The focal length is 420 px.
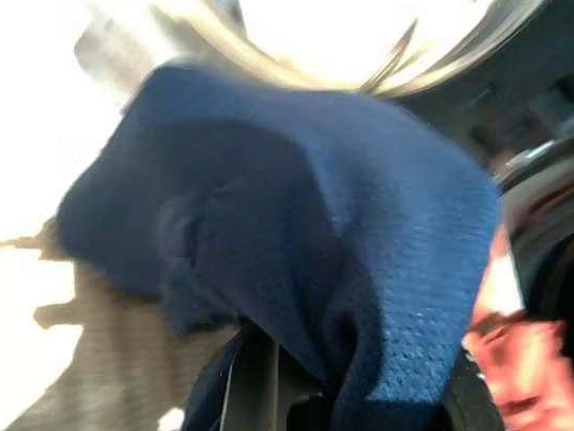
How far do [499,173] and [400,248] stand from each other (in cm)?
21.6

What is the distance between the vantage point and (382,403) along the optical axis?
0.223 feet

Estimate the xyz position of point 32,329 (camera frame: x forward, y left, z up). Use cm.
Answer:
(19.9, 12.4, -5.6)

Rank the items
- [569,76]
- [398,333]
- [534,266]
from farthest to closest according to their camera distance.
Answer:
[534,266], [569,76], [398,333]

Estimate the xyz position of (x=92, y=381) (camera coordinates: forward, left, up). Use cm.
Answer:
(20.8, 9.9, -8.5)

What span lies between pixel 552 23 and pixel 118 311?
0.809 ft

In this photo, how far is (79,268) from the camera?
214mm

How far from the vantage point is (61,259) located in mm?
210

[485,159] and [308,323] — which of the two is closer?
[308,323]

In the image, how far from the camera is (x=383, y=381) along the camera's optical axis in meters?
0.067

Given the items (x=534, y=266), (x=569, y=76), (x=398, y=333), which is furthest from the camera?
(x=534, y=266)

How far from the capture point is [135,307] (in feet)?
0.734

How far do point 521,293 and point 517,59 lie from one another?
0.181 meters

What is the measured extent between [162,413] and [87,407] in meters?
0.038

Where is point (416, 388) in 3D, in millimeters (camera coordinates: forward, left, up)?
(68, -22, -29)

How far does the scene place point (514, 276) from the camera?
301mm

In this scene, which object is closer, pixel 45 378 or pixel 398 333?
pixel 398 333

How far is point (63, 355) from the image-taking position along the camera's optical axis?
203mm

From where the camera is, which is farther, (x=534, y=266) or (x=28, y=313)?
(x=534, y=266)

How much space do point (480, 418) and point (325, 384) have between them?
0.026m

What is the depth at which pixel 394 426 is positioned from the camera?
0.226 ft

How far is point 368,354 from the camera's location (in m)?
0.068

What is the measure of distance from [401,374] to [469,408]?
0.013 m
